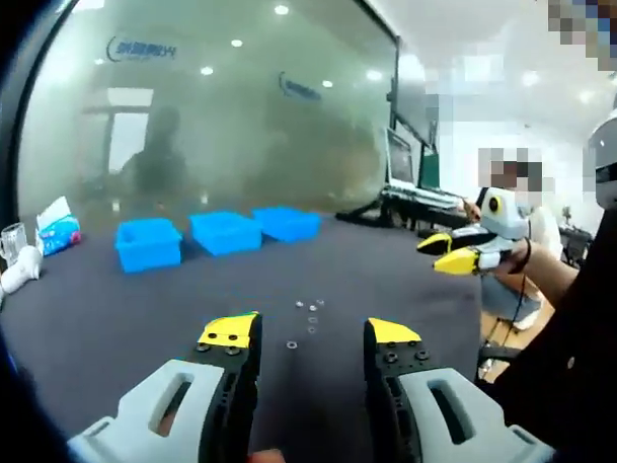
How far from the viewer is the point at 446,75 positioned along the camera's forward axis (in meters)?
1.117

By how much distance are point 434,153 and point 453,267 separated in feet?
4.473

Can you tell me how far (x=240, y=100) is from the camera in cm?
58.2

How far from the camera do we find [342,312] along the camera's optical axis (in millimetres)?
249

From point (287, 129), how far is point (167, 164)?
0.455m

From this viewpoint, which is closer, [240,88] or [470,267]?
[470,267]

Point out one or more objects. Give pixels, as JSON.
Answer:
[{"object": "glass", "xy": [10, 240]}, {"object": "tissue pack", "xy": [55, 227]}, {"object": "dark table", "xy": [138, 317]}]

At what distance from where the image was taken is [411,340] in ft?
0.251

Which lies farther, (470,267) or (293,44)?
(293,44)

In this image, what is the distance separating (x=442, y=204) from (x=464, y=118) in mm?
1220

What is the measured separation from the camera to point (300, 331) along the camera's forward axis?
20.9 centimetres

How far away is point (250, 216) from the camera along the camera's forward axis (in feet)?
2.417

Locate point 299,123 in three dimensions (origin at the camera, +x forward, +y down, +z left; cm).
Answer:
(77.8, -42.9, 3.9)

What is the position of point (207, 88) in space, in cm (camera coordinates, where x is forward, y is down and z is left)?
(48.9, -42.5, 31.0)

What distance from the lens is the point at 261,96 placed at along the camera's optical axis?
63.0 centimetres

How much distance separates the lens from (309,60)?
707 mm

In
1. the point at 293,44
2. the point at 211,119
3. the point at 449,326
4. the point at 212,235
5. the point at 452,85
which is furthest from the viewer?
the point at 452,85

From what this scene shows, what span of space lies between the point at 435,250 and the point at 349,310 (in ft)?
0.507
